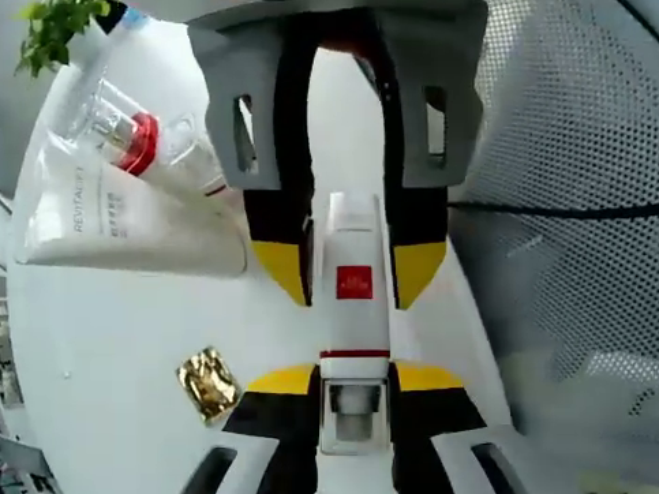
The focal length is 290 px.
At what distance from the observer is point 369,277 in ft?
0.41

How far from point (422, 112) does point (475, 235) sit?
15.7 centimetres

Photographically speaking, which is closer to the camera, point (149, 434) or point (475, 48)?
point (475, 48)

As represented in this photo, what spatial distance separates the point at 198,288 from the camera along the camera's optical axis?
24.4 centimetres

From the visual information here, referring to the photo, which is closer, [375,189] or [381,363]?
[381,363]

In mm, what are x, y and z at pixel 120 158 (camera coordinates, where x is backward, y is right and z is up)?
(-116, -109, 45)

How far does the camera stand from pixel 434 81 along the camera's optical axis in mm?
68

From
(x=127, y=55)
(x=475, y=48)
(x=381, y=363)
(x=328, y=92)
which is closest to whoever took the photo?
(x=475, y=48)

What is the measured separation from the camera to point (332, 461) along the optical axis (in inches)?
7.46

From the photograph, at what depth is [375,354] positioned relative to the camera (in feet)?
0.35

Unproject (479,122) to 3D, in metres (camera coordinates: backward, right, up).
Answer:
(-0.073, 0.045, 0.038)

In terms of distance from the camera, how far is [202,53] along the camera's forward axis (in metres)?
0.07

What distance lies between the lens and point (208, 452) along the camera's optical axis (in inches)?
2.05

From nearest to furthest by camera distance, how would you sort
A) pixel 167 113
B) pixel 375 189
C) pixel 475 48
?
pixel 475 48 → pixel 375 189 → pixel 167 113

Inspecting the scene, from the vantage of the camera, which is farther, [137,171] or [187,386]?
[187,386]

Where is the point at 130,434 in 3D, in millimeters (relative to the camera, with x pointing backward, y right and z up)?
(-243, -257, -240)

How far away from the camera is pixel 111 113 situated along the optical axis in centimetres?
10.3

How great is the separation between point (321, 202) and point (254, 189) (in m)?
0.13

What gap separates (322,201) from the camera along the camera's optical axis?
0.23m

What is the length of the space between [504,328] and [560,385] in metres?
0.06

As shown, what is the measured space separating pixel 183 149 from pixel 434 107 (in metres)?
0.11

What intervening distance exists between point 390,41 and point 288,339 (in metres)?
0.20
